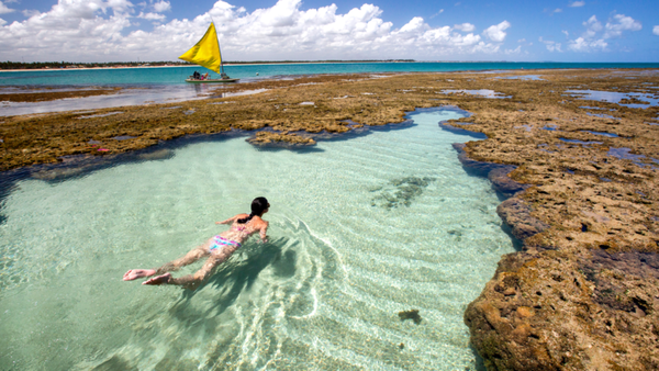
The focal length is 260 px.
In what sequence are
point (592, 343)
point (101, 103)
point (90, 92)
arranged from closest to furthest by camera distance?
point (592, 343) → point (101, 103) → point (90, 92)

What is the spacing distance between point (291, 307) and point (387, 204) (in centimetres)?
367

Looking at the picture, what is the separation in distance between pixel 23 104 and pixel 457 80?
47960 mm

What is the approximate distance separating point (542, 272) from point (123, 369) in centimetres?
582

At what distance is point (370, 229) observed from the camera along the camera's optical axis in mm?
5676

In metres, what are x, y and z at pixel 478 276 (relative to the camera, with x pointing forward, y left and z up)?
(4.35, -2.53, -1.54)

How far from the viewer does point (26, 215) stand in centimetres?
604

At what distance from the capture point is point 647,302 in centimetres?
326

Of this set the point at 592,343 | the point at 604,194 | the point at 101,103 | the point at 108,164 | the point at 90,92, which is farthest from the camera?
the point at 90,92

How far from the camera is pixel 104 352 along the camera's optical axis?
323cm

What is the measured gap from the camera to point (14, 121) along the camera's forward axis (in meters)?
14.6

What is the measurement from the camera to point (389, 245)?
17.0ft

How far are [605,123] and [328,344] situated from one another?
55.4ft

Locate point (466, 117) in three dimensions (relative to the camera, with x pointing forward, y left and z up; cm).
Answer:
(1425, -762, 376)

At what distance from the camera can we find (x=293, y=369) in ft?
10.1

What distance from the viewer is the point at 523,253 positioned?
4.46 metres

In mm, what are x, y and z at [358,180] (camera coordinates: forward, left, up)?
(7910, -900, 153)

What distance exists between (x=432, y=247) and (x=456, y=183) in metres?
3.24

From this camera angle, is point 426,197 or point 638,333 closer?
point 638,333

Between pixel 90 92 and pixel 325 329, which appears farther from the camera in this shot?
pixel 90 92

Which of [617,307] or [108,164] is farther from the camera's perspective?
[108,164]

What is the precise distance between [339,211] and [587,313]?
4472mm

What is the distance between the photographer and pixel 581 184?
21.2 ft
